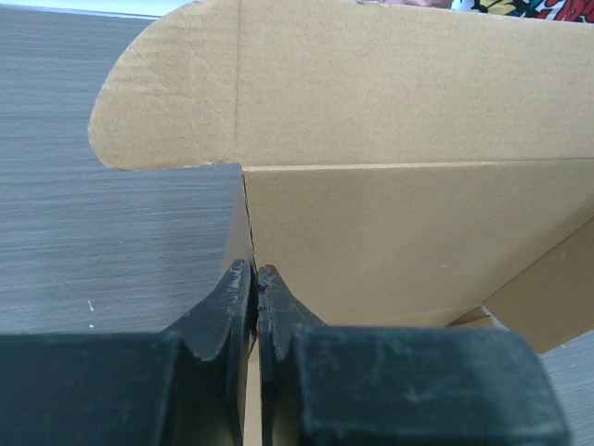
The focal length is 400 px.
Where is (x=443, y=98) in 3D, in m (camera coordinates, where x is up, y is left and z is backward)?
(0.048, -0.056, -0.162)

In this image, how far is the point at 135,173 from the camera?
395mm

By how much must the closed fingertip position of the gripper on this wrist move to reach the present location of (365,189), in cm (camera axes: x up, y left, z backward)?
(3.3, -4.6, -2.7)

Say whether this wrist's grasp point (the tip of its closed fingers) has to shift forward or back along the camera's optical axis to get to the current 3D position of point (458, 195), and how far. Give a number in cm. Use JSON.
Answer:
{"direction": "forward", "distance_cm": 5.1}

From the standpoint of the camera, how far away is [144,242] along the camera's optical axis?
1.206ft

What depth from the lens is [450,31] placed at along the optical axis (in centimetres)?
15.2

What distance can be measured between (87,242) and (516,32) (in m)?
0.347

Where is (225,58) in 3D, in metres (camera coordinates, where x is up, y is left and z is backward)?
(0.051, 0.022, -0.123)

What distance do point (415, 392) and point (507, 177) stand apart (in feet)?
0.630

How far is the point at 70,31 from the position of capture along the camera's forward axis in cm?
45.1

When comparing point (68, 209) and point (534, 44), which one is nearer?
point (534, 44)

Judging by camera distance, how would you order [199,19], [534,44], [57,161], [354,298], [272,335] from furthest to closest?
[57,161], [354,298], [534,44], [199,19], [272,335]

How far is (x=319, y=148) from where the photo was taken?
150mm

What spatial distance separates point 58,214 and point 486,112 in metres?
0.353

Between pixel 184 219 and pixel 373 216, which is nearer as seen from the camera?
pixel 373 216

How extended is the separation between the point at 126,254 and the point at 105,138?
10.44 inches

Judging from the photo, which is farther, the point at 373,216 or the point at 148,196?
the point at 148,196

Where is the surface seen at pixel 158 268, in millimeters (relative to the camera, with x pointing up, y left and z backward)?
(-43, 129, -361)

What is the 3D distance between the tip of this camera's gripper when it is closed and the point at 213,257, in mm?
243

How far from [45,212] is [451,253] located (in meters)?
0.342

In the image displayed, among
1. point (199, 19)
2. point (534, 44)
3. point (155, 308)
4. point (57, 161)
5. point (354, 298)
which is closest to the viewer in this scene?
point (199, 19)

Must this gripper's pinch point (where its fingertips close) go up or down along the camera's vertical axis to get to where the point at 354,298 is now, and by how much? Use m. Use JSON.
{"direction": "down", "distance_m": 0.031}

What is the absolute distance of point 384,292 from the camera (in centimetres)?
27.1

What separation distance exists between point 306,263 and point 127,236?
8.81 inches

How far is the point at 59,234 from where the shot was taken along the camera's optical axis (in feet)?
1.134

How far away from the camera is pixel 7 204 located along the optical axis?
34.2cm

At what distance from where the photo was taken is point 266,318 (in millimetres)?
92
